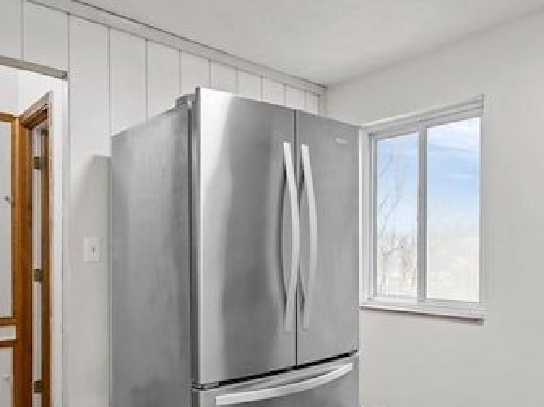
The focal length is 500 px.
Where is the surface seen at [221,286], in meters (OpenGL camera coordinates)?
(-0.19, -0.32, -1.92)

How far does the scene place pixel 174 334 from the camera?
1967 mm

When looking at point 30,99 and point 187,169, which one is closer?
point 187,169

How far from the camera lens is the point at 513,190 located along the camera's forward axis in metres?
2.69

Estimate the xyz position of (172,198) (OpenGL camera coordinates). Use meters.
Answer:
(-0.40, 0.01, -2.03)

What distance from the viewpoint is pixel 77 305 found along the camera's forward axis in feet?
8.04

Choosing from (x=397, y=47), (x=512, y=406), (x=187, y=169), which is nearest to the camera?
(x=187, y=169)

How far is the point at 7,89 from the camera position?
3.54 meters

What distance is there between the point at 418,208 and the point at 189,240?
1.85 metres

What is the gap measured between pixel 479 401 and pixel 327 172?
1582 mm

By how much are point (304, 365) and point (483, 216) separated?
1379 mm

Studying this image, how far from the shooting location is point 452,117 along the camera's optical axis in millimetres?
3127

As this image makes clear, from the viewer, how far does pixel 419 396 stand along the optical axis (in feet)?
9.85

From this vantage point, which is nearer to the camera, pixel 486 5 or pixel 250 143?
pixel 250 143

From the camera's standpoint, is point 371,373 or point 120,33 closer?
point 120,33

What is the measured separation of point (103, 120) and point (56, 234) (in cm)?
69

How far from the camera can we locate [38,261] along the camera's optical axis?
11.3 feet

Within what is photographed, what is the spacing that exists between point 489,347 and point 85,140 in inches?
94.8

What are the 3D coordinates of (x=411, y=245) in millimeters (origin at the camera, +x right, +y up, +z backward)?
(924, -289, -3325)

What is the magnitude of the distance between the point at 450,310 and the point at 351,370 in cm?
92

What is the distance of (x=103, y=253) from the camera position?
258 cm

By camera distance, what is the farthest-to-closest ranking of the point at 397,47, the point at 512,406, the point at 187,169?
the point at 397,47 > the point at 512,406 > the point at 187,169

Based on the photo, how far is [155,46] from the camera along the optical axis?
2.88 meters
